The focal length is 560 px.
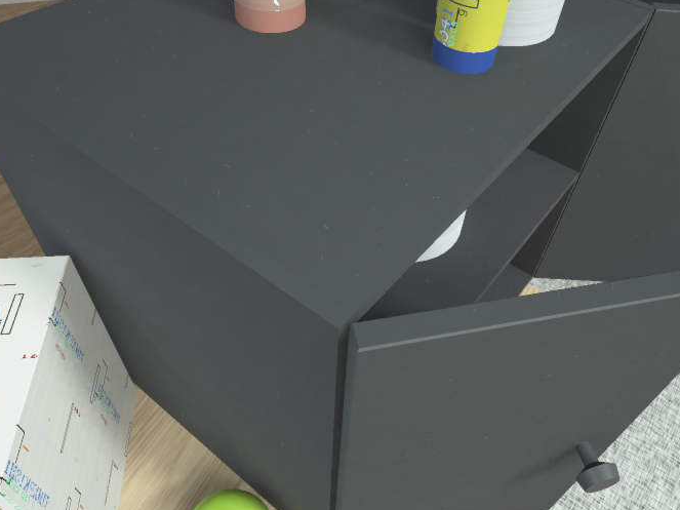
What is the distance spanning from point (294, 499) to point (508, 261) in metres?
0.263

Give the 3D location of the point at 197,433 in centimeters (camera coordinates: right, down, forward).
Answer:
(-13.3, 16.7, 53.2)

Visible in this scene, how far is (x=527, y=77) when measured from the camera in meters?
0.361

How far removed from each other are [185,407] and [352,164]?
0.309 meters

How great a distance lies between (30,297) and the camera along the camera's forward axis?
397 mm

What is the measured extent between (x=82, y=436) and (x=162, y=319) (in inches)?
5.13

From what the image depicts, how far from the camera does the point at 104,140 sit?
0.992ft

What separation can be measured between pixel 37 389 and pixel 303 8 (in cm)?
30.6

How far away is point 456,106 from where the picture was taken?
13.23 inches

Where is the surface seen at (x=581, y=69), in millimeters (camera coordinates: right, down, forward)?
(163, -126, 371)

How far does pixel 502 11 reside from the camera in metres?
0.336

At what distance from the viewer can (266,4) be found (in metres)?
0.371

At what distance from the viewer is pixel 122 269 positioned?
0.372m

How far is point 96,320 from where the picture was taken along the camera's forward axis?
0.475m

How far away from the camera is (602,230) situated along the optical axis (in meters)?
0.626

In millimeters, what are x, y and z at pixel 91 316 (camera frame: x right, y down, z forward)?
(-200, 50, 464)

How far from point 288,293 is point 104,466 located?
1.099 ft

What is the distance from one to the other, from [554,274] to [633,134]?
0.212m
